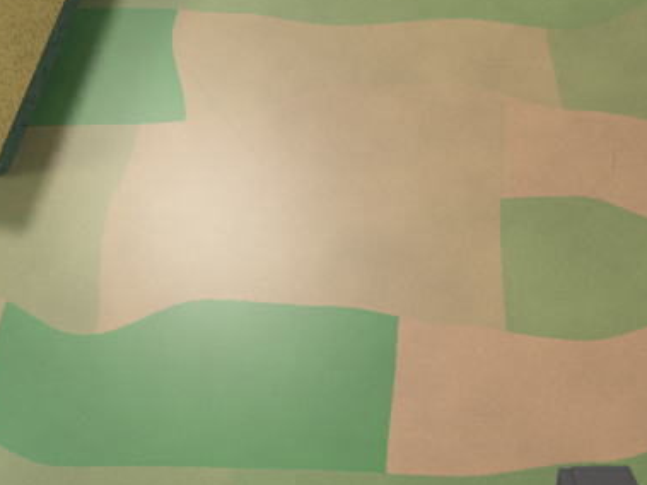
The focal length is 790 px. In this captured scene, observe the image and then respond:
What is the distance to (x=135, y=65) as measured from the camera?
264 millimetres

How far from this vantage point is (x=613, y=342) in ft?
0.68

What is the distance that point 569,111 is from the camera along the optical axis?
23.8cm

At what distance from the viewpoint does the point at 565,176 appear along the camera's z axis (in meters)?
0.23

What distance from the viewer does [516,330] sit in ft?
0.69
